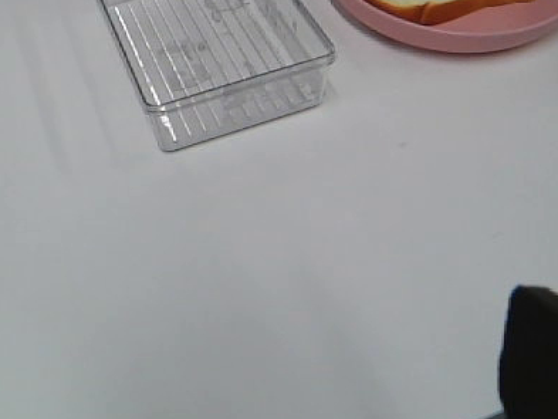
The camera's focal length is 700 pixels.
What distance is there between point x=213, y=416 and point x=83, y=320, in mm? No need to be exact. 93
From the camera, how far is point x=83, y=320, in mm? No need to be exact. 397
camera distance: point x=203, y=418 less than point x=365, y=44? Write 1 for yes and 0 for no. 1
What's the camera depth reading for point x=48, y=195, in mm? No need to be exact. 450
